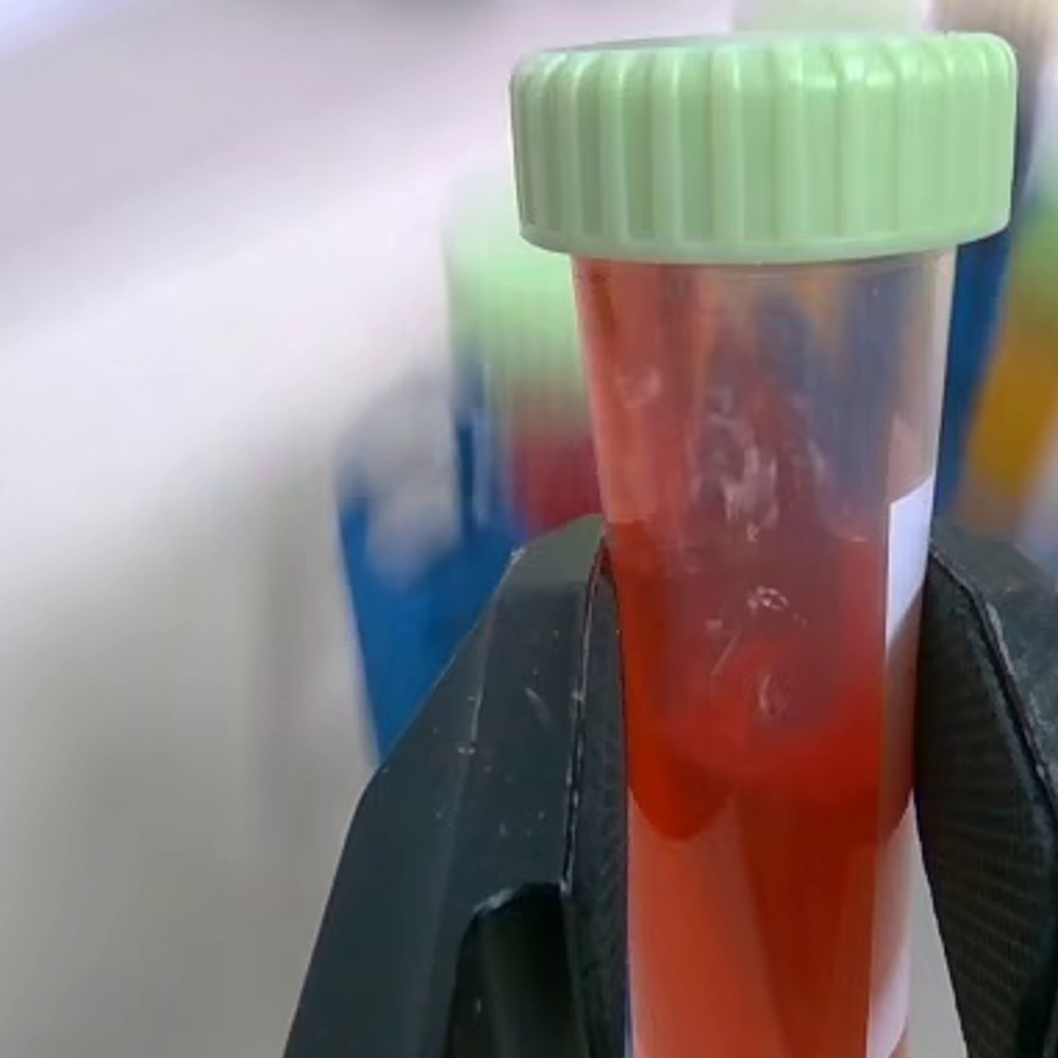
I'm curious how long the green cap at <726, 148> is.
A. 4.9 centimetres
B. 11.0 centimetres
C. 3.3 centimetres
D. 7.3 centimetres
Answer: C
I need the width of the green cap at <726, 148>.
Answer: 1.4 centimetres
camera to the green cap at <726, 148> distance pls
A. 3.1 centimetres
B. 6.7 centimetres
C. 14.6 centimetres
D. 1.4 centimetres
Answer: B
